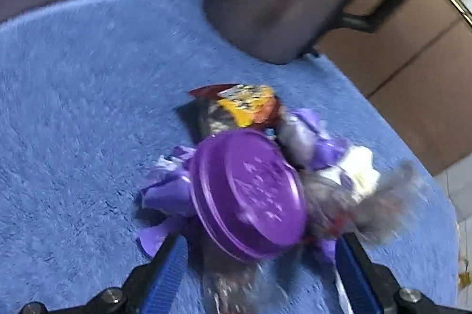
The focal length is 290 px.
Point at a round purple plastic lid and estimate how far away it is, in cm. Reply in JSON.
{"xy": [246, 191], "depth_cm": 13.9}
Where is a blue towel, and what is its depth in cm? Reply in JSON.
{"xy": [24, 139], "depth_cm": 13.6}
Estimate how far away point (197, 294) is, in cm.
15.7
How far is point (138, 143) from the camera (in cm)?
18.5
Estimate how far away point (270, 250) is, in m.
0.140
